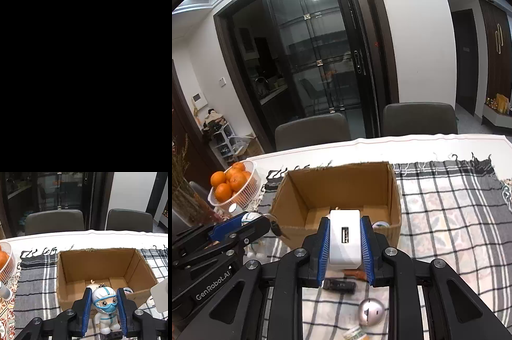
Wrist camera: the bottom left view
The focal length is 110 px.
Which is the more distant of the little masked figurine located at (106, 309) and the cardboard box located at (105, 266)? cardboard box
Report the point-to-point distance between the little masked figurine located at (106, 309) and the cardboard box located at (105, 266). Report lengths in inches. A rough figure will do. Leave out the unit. 10
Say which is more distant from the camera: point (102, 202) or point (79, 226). point (102, 202)
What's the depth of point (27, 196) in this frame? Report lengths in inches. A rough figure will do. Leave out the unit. 73
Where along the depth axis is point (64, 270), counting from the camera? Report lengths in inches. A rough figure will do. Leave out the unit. 14
